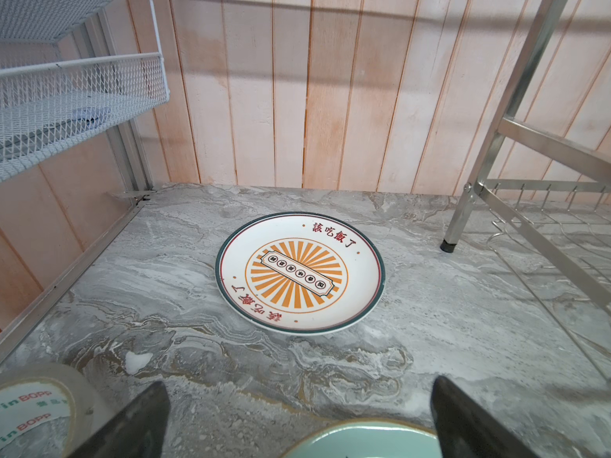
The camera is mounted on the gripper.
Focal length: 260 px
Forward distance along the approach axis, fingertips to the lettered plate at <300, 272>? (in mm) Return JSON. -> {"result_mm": 184}
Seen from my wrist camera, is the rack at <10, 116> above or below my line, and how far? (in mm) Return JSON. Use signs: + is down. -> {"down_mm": -79}
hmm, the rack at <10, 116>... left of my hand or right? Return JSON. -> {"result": "left"}
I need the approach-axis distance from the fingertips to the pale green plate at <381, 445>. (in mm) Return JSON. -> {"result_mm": 32}
